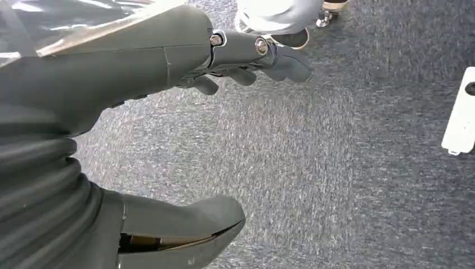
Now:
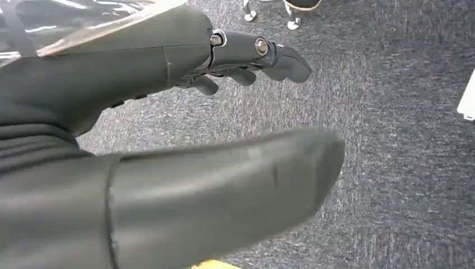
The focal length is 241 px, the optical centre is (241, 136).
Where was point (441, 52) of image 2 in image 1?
[422, 90]
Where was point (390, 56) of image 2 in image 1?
[375, 93]
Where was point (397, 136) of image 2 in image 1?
[387, 170]
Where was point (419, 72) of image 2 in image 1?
[403, 108]
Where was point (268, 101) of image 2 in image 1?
[260, 135]
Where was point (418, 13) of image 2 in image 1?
[397, 54]
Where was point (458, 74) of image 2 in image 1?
[439, 111]
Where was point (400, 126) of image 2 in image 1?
[389, 161]
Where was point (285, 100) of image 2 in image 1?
[277, 134]
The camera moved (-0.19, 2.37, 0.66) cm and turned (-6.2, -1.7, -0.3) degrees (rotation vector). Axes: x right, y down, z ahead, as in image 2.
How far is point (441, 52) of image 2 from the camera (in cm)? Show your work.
In image 1: (422, 90)
Lens distortion: small
Corrected for the turn = (422, 90) rotated by (6.2, 1.7, 0.3) degrees = (439, 62)
Parallax in y = 62 - 52 = 10 px
Pixels from centre = 62 - 136 = -74 px
Depth = (focal length * move down - pixels from centre * move ahead) / parallax = (241 * 2.37 - (-74) * 0.66) / 10 = (571.17 - (-48.84)) / 10 = 620.01 / 10 = 62.0 cm
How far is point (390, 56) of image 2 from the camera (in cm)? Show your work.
In image 1: (375, 93)
Lens distortion: small
Corrected for the turn = (375, 93) rotated by (6.2, 1.7, 0.3) degrees = (388, 65)
Parallax in y = 65 - 56 = 9 px, too small to triangulate
Depth by eye ~ 67.5 cm
